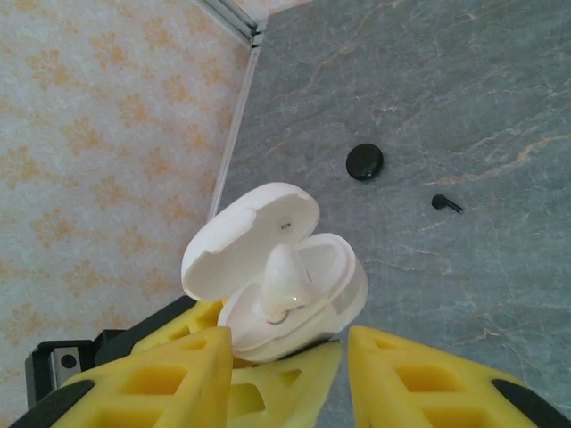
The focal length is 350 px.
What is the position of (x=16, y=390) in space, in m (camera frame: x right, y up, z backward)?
(-0.393, -0.258, -0.499)

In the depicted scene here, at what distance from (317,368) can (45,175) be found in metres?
0.545

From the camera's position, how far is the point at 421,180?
1.347ft

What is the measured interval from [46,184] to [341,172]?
1.388 feet

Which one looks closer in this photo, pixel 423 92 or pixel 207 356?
pixel 207 356

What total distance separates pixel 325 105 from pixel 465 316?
344 millimetres

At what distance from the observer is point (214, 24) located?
68.1 centimetres

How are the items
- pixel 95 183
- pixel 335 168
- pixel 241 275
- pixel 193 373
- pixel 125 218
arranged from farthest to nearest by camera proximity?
pixel 125 218
pixel 95 183
pixel 335 168
pixel 241 275
pixel 193 373

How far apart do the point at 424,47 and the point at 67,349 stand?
0.487m

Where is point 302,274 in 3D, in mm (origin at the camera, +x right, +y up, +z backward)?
(3, -17, -95)

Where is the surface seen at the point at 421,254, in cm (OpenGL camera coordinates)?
(14.9, -4.9, -39.1)

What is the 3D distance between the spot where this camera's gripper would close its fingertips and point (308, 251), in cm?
2.6

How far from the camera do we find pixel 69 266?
534 mm

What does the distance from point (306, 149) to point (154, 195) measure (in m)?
0.294

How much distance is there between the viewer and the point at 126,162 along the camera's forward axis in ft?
1.913

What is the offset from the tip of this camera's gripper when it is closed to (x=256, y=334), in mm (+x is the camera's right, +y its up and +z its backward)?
(-9, 2, 0)

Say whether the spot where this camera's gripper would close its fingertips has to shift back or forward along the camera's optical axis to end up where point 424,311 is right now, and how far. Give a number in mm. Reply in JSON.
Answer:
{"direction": "forward", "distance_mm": 282}

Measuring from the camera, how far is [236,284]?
0.108m

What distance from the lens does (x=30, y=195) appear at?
1.596ft

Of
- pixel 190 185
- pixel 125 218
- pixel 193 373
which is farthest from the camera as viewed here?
pixel 190 185

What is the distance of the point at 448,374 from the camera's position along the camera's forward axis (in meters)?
0.068

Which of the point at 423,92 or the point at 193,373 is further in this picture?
the point at 423,92

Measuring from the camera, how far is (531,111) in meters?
0.356

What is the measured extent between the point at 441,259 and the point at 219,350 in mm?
350

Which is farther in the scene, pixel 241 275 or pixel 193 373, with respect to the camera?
pixel 241 275

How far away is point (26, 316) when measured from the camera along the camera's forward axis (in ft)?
1.636

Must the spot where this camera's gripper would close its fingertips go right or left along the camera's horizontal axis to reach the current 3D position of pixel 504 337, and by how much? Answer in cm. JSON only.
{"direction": "right", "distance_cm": 20.3}
